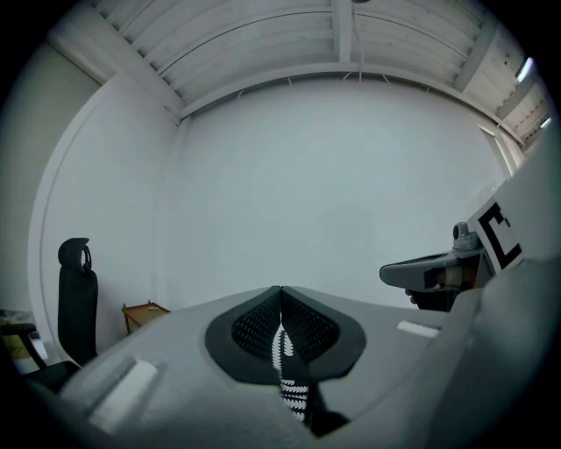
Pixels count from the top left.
Measured from the camera, the spot at pixel (311,102) is 74.0 cm away.
Taking depth into account, the spot at pixel (171,290) and the spot at pixel (286,255) are 89.4 cm apart.
In camera coordinates, the spot at pixel (293,322) has a depth of 9.0 cm.
The z-distance from the camera to the spot at pixel (266,267) is 63.4 cm.
As the crow flies, the spot at pixel (266,267) to the spot at pixel (293,322) is 56.6 cm.
The distance separating the spot at pixel (311,102) and the spot at pixel (274,278) is roughly 116.9 cm.
From the lens, the spot at pixel (286,255) is about 62.1 cm away.
The depth of the spot at pixel (274,278) is 61.5 cm.
